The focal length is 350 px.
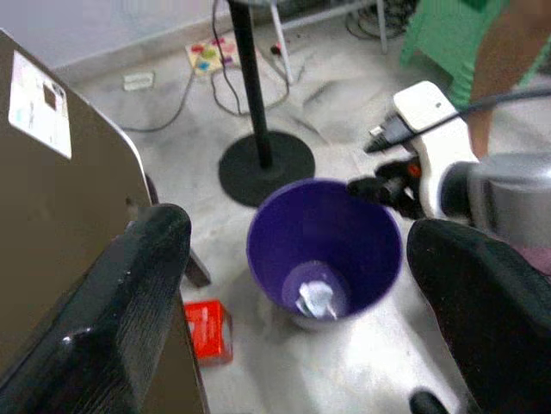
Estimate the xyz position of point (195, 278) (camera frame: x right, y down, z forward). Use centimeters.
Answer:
(-19.5, 16.8, 81.8)

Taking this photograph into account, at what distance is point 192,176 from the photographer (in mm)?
1036

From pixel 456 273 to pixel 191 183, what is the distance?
993 millimetres

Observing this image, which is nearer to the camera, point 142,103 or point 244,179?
point 244,179

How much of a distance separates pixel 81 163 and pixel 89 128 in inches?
2.52

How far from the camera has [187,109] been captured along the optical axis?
3.891 feet

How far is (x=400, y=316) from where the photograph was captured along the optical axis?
0.824 m

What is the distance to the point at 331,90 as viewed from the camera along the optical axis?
1.210 meters

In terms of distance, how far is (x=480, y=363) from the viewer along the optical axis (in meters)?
0.071

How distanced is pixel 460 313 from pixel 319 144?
3.390 feet

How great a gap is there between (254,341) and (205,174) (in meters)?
0.493

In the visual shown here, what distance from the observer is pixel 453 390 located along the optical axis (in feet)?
2.434

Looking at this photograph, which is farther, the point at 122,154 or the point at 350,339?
the point at 350,339

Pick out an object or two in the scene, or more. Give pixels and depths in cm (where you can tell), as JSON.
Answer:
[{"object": "paper", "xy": [316, 298], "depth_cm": 82.1}, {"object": "red box", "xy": [207, 328], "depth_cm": 72.3}, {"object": "bin", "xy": [276, 233]}]

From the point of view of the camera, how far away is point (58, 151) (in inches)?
10.63

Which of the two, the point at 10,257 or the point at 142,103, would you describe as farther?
the point at 142,103

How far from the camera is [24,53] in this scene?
0.979 ft

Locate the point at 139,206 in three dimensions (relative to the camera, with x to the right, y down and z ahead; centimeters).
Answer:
(-14.1, 0.0, 35.4)
